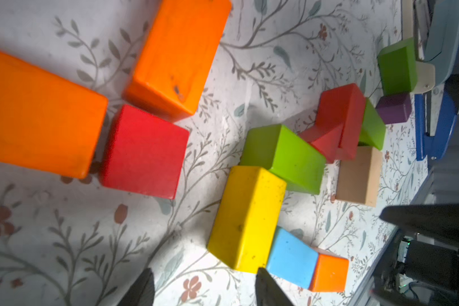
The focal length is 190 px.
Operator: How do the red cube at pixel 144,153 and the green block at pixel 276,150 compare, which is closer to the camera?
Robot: red cube
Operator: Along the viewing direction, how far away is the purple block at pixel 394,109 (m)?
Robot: 0.259
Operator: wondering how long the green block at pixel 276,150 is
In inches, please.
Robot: 2.6
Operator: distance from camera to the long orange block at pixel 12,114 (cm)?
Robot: 5.5
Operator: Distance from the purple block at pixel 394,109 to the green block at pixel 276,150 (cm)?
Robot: 26.6
